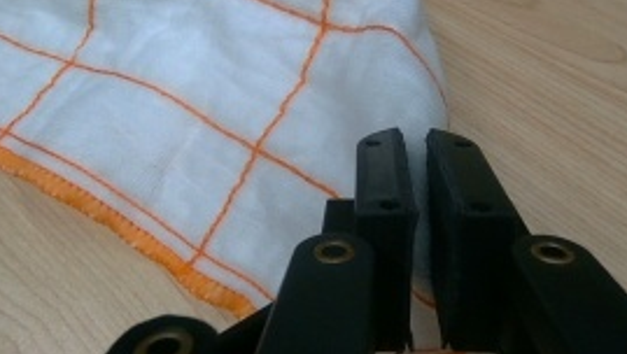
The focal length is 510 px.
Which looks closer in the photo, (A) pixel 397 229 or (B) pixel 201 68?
(A) pixel 397 229

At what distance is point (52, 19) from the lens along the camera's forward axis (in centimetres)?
20.8

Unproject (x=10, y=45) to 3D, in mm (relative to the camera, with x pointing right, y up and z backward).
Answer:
(-117, 51, -205)

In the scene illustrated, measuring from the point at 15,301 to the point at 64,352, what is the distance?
2.4 cm

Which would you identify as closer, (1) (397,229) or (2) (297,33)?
(1) (397,229)

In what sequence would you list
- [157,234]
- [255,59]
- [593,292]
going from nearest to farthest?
[593,292] → [157,234] → [255,59]

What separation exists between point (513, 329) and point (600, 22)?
0.17m

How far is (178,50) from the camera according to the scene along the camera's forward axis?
191 millimetres

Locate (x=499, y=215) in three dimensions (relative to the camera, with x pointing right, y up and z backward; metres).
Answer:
(0.028, -0.006, -0.075)

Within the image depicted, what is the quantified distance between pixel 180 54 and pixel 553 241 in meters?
0.15

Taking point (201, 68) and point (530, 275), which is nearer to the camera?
point (530, 275)

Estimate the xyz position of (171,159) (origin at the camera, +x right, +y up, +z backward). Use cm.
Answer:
(-4.7, 0.6, -17.3)

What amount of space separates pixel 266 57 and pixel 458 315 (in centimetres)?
13.0

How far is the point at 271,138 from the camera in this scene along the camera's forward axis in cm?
17.0

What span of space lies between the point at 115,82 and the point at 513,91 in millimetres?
145

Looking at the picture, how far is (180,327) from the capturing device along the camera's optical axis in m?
0.07

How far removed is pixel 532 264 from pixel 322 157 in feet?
0.33

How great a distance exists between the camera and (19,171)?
0.578 feet

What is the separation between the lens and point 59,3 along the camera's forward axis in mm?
210

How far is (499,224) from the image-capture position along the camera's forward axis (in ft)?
0.25

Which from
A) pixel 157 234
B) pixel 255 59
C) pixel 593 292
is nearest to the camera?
pixel 593 292

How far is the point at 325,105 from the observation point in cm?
17.1

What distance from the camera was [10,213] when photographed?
0.17m
